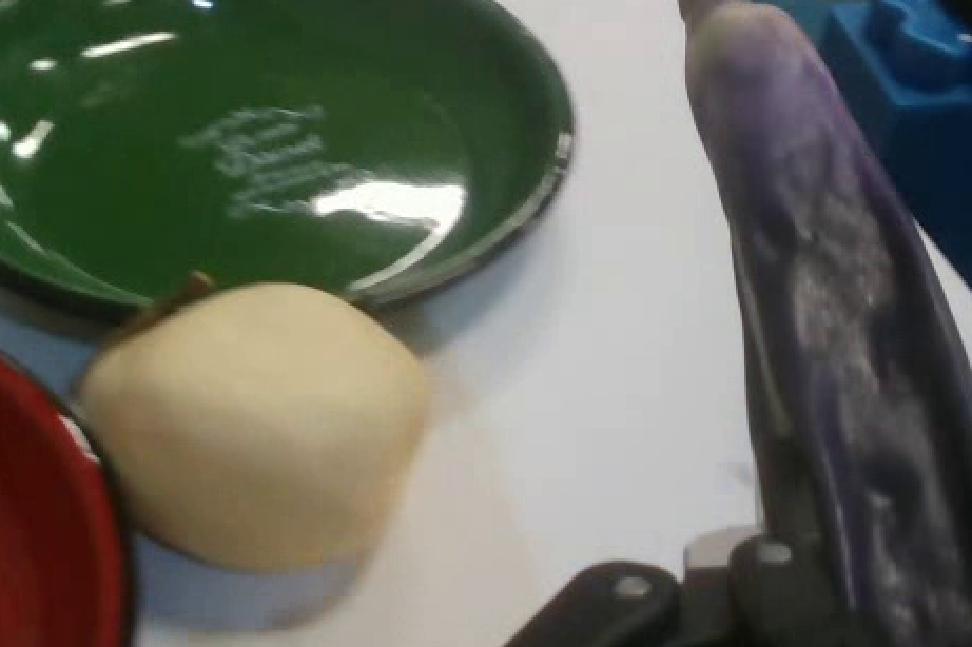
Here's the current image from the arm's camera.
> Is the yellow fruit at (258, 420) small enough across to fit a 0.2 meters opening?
yep
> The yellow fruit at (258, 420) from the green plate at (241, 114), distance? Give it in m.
Just about 0.208 meters.
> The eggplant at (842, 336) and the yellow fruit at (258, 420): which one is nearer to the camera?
Pretty sure it's the eggplant.
